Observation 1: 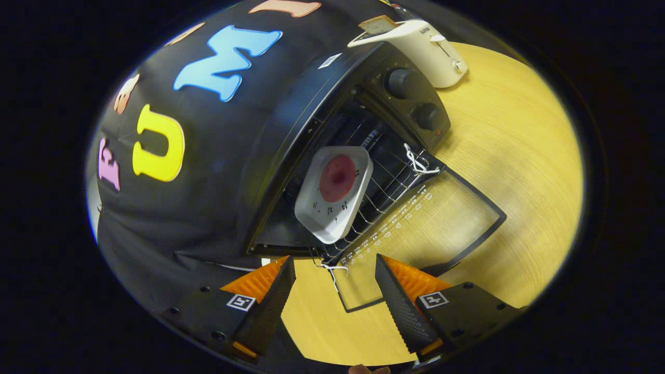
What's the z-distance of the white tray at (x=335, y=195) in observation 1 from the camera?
approx. 26 cm

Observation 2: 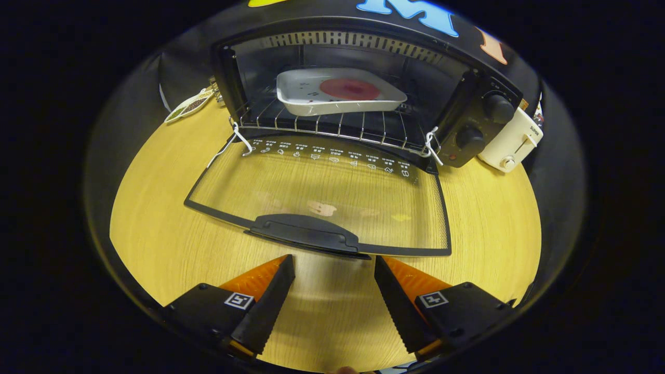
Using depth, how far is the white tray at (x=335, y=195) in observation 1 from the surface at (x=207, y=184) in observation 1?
approx. 52 cm

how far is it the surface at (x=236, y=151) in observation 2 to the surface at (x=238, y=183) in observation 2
approx. 6 cm

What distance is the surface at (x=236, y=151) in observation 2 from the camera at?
approx. 19 cm

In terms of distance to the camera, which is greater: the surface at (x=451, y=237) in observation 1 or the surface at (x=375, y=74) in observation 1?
the surface at (x=451, y=237) in observation 1

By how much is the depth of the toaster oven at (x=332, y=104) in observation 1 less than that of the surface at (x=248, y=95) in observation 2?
5 cm

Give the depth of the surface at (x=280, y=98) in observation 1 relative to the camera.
approx. 44 cm

